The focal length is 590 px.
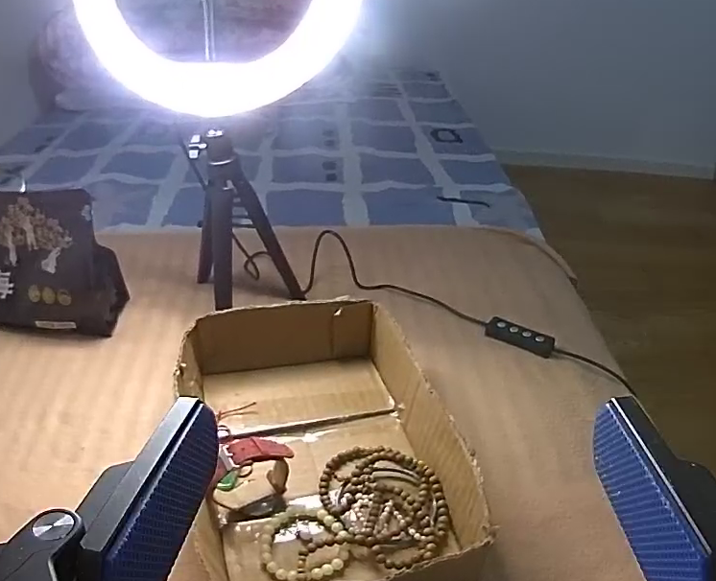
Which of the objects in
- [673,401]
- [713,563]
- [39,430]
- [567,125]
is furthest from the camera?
[567,125]

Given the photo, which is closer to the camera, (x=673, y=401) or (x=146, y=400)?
(x=146, y=400)

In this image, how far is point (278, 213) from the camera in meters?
0.809

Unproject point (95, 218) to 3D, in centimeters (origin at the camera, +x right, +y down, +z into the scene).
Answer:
(-36.7, -9.5, 76.1)

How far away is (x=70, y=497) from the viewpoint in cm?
38.8

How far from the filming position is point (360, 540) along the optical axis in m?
0.361

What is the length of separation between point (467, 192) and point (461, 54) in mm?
951

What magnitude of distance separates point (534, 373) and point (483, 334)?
0.072m

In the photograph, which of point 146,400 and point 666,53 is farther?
point 666,53

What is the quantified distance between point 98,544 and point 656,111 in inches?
82.30

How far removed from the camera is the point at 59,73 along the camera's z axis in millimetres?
1133

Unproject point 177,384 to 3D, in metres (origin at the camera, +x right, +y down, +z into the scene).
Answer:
(-0.133, 0.070, 0.417)

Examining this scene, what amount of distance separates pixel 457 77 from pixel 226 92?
139.0cm

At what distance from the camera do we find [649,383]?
99.5cm

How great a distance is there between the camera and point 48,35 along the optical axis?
1.072 metres

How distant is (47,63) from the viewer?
111.5 cm

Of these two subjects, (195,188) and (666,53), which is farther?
(666,53)

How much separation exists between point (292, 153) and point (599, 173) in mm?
1264

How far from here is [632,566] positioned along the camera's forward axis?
1.154 ft

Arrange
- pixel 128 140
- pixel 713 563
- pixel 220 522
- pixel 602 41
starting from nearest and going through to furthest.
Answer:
pixel 713 563
pixel 220 522
pixel 128 140
pixel 602 41

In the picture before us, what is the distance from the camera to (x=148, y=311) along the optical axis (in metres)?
0.589

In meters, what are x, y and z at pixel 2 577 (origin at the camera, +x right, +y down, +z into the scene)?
(-0.053, 0.043, 0.068)

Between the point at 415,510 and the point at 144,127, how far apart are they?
97.0 cm
